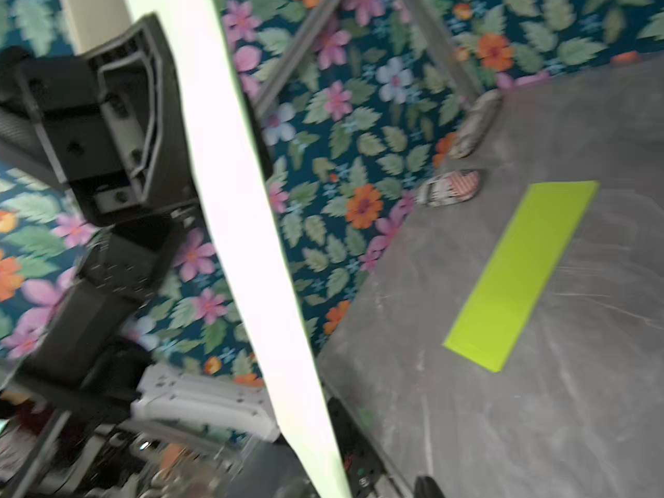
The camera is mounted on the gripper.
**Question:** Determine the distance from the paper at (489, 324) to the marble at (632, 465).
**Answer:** 22.8 cm

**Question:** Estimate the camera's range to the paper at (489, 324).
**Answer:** 52.0 cm

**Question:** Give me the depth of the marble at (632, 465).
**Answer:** 33.0 cm

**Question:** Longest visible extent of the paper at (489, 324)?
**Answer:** 29.6 cm

